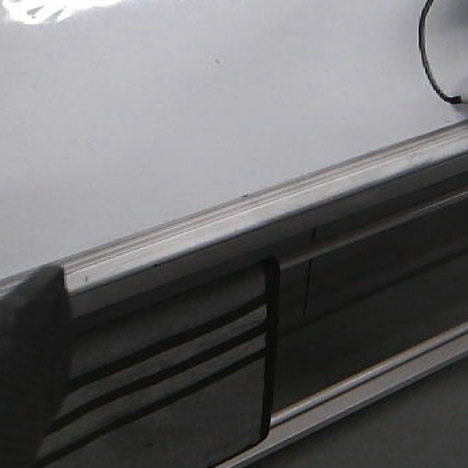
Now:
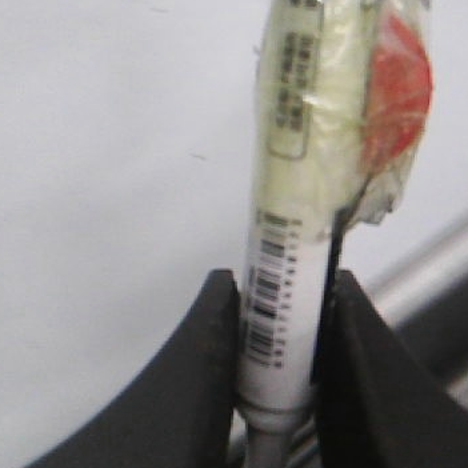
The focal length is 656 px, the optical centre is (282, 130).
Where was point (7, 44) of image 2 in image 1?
out of view
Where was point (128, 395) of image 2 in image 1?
on the gripper
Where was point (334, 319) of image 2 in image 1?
on the gripper
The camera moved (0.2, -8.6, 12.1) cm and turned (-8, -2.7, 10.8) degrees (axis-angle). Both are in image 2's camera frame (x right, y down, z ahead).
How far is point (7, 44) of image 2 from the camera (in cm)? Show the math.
Match in image 1: out of view, so can't triangulate
Depth ≈ 18.3 cm
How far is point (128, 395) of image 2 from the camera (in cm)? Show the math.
Match in image 1: it moves with the camera, so can't triangulate
Depth ≈ 7.5 cm
